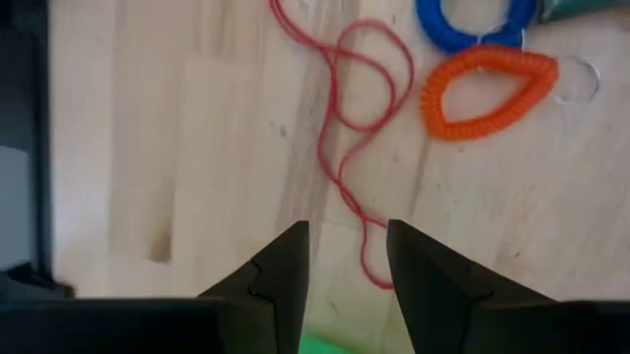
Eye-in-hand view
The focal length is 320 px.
If the gripper swept sideways toward the blue coil at x=449, y=38, which of its sides, left or right, would the gripper reach last, as seen from the camera?
Right.

Scanning this image right to left, as in Arabic, would you reach the orange coil at x=528, y=64 before or after the centre?
Before.

In the camera's view, shifting the gripper which way, left or right, would narrow the sideways gap to the blue coil at x=449, y=38?
Right.

